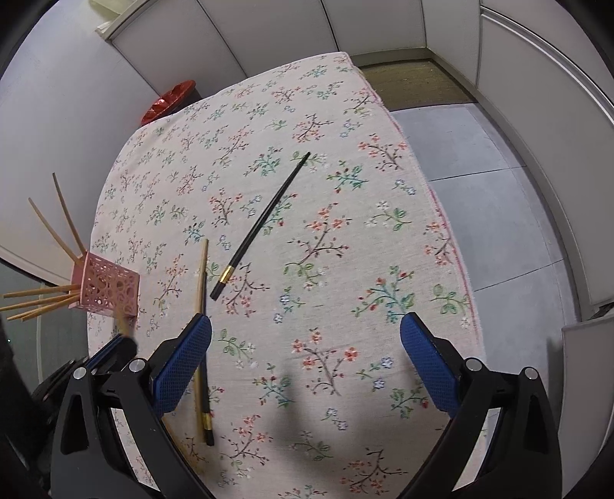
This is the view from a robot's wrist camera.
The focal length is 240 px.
lens-to-basket at [107, 291] distance:
232mm
depth to the table at [345, 230]:
213mm
camera range to pixel [141, 352]:
246mm
pixel [484, 117] distance from lens:
539mm
pixel [352, 338] camera range:
177mm
farther target (pixel [317, 50], pixel [111, 249]):
pixel [317, 50]
camera-nearest of pixel [138, 83] and pixel [357, 399]:
pixel [357, 399]
estimated 3D distance, the table at [345, 230] to the basket at [107, 291]:
314mm
